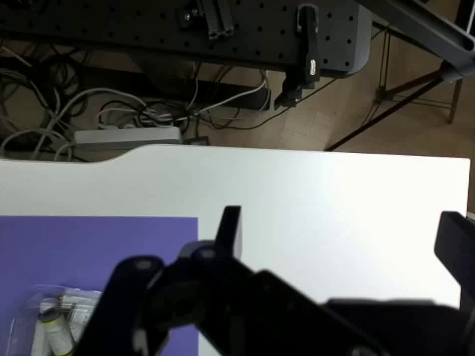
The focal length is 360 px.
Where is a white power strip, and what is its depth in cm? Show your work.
Location: (124, 139)
Edges: (74, 141), (181, 136)
Apparent size = √((181 − 74)² + (141 − 136)²) = 107 px
Real size ≈ 30.1 cm
Depth = focal length × real size ÷ apparent size = 360 × 30.1 ÷ 107 = 101.3 cm
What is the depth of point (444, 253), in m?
0.153
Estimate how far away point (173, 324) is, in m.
0.115
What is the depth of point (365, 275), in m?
0.550
